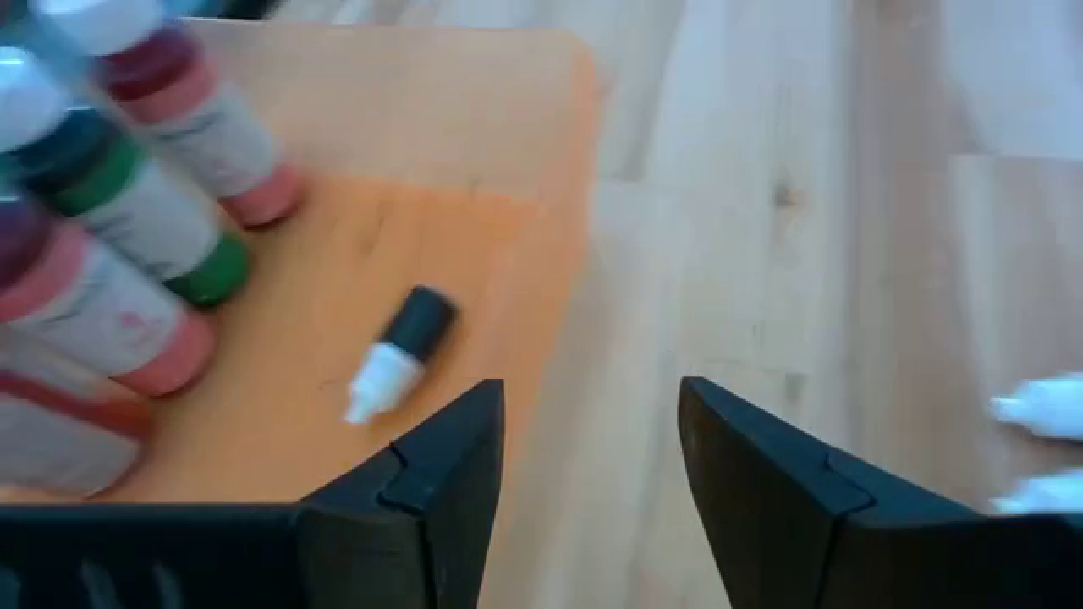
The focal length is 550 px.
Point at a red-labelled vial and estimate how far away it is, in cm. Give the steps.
Pixel: (156, 75)
Edges: (144, 124), (212, 66)
Apparent size = √((212 - 144)² + (124 - 66)²) = 89 px
True size ≈ 3.0 cm
Depth = focal length · true size / apparent size = 550 · 3.0 / 89 = 18.5 cm
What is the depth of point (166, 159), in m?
0.211
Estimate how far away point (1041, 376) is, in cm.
15.3
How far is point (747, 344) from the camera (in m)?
0.172
